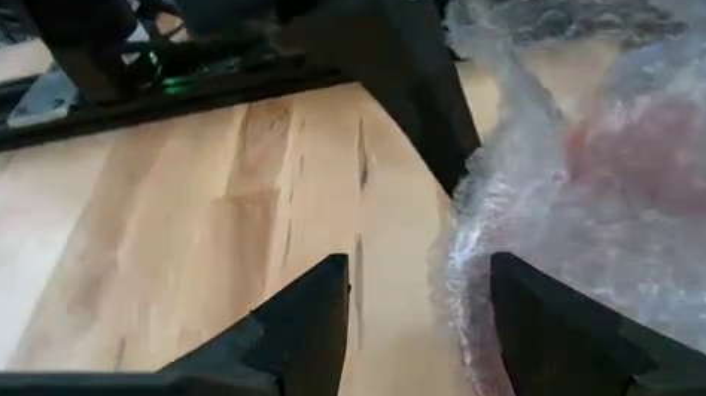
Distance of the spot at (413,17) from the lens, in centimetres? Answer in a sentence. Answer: Along the camera's viewing axis, the spot at (413,17) is 13.5 centimeters out.
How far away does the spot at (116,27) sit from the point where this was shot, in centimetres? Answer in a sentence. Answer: From where the picture was taken, the spot at (116,27) is about 33.4 centimeters away.
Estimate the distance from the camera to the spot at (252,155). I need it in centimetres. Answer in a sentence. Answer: Measured from the camera, the spot at (252,155) is 31.8 centimeters away.
